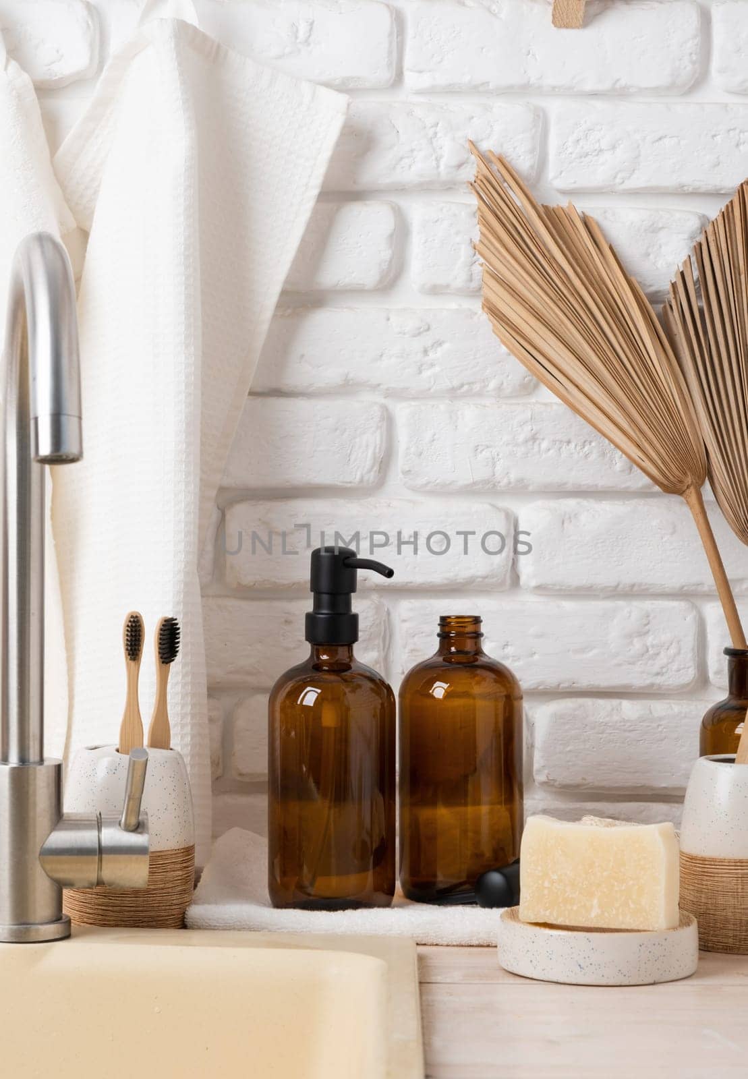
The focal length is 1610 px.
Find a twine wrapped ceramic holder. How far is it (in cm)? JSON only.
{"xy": [165, 839], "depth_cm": 90.8}
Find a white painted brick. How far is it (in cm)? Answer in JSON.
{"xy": [570, 640], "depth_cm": 106.6}
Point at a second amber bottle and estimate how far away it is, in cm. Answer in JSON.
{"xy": [458, 767], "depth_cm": 96.1}
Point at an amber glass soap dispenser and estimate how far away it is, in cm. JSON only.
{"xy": [332, 758], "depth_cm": 93.7}
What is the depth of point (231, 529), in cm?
107.4
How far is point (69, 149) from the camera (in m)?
1.054
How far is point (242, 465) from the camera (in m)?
1.075
